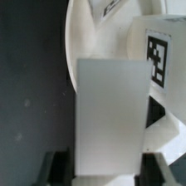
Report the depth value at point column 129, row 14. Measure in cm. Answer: approx. 15.4 centimeters
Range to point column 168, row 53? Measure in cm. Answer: approx. 9.8 centimeters
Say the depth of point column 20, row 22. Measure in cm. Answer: approx. 14.6 centimeters
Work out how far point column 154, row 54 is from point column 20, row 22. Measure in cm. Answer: approx. 14.0 centimeters
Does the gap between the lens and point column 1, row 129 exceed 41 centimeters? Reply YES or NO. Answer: NO
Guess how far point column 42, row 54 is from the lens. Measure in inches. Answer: approx. 6.1 inches
